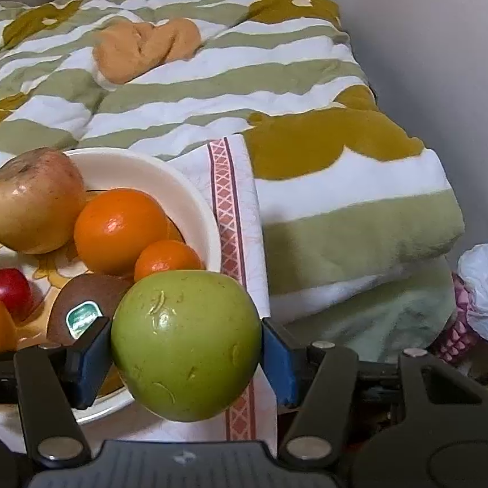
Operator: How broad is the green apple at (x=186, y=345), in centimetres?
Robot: 4.5 cm
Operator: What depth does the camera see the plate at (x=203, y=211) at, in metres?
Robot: 0.253 m
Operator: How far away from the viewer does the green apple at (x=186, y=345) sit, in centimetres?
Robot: 11.4 cm
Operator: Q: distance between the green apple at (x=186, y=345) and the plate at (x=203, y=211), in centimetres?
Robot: 14.6 cm
